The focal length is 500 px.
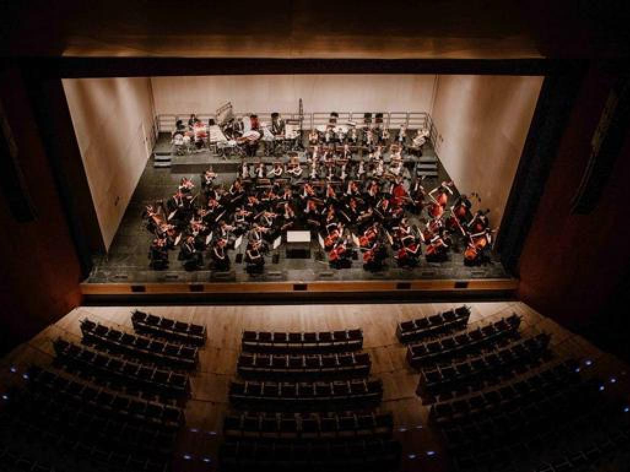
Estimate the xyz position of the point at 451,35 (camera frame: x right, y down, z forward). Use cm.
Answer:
(146, -215, 541)

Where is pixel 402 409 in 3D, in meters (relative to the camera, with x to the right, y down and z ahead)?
(1.40, 2.79, 8.07)

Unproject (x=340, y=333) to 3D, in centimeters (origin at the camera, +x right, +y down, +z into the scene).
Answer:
(46, 172, 888)

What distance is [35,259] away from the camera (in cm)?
855

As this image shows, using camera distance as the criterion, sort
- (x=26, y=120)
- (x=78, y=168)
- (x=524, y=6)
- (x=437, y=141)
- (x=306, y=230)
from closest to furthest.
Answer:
(x=524, y=6) → (x=26, y=120) → (x=78, y=168) → (x=306, y=230) → (x=437, y=141)

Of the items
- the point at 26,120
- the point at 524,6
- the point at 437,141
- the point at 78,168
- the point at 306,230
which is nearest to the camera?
the point at 524,6

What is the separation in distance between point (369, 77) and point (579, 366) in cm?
1007

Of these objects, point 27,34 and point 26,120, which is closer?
point 27,34

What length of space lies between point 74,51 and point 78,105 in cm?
319

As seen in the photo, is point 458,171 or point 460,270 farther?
point 458,171

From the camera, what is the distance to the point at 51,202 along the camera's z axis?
8.68m

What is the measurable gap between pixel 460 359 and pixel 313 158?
6.60 metres

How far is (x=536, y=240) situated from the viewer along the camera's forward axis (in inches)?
381

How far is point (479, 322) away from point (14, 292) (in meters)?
8.32

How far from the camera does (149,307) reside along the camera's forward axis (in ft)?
32.7

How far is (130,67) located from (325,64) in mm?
3119

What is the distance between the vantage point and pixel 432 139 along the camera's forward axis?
1541 cm

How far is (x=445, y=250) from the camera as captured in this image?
1065cm

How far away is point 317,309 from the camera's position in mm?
10039

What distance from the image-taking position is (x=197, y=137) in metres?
13.8

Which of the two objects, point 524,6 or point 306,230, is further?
point 306,230

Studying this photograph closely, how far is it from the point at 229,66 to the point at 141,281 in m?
4.50

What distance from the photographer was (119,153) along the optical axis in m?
11.8
